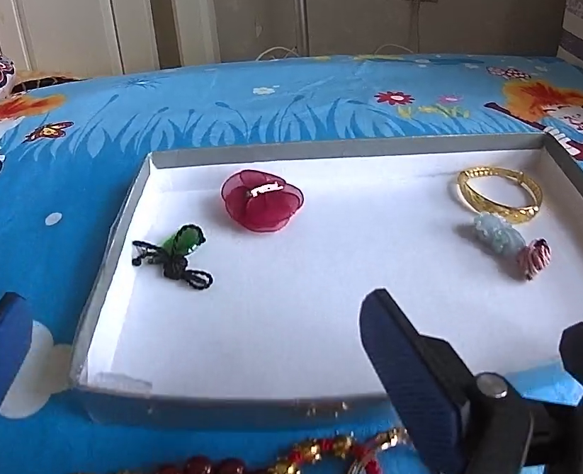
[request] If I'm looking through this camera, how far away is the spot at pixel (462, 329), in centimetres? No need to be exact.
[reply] ~20cm
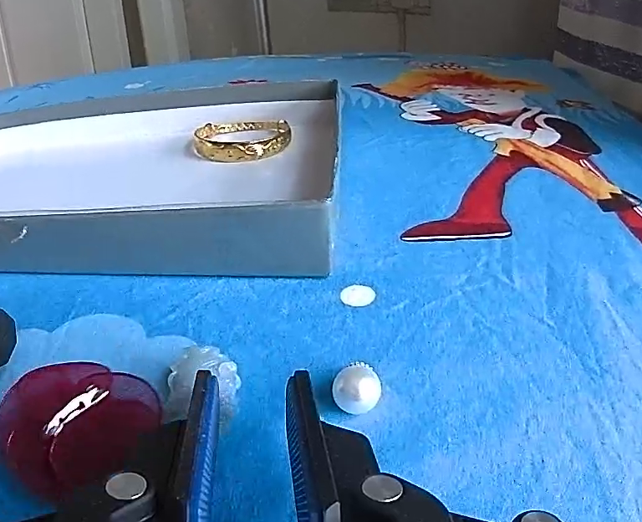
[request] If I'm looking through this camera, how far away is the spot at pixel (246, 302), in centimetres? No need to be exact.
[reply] ~19cm
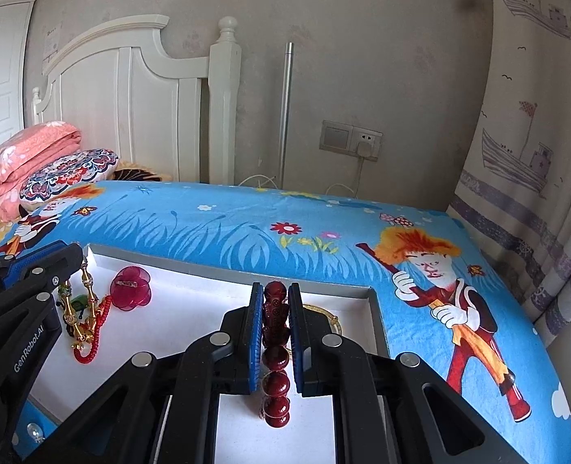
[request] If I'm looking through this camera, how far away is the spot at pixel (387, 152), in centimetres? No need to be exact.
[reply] ~67cm
